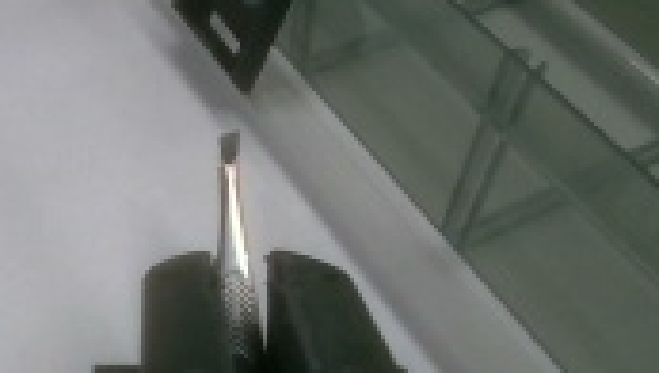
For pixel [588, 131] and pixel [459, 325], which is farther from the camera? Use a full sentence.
Of the two, pixel [588, 131] and pixel [459, 325], the farther is pixel [459, 325].

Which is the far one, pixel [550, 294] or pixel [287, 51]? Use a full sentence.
Of pixel [550, 294] and pixel [287, 51], the one farther from the camera is pixel [287, 51].

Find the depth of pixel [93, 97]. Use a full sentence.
Relative to the camera, pixel [93, 97] sits at a depth of 16.0 centimeters.

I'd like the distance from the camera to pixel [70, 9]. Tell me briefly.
The camera is separated from pixel [70, 9] by 17.6 centimeters.

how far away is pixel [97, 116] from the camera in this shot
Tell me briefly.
The image puts pixel [97, 116] at a depth of 15.7 centimeters.

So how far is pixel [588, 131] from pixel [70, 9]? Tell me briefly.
Pixel [588, 131] and pixel [70, 9] are 11.4 centimeters apart.

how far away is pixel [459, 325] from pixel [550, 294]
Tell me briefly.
The estimated distance from pixel [459, 325] to pixel [550, 294] is 1.7 centimeters.

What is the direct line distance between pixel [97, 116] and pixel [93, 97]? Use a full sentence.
The vector from pixel [97, 116] to pixel [93, 97] has a length of 0.5 centimeters.

